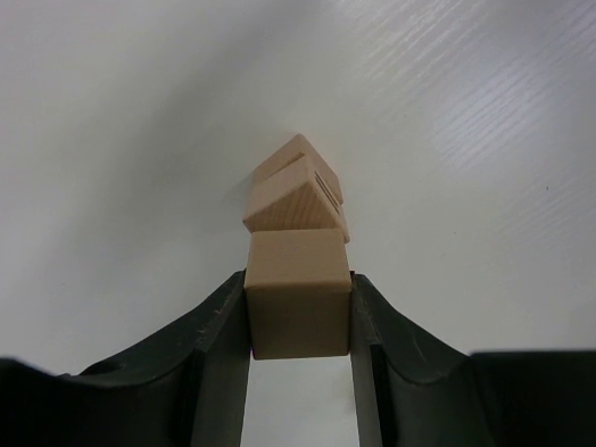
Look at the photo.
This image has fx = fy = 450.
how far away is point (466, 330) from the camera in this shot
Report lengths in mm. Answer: about 261 mm
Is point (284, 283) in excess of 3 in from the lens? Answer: yes
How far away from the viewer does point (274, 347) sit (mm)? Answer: about 138 mm
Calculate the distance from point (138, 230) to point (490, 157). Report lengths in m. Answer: about 0.179 m
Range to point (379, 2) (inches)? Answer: about 7.2 in
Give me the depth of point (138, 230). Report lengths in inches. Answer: about 9.0 in
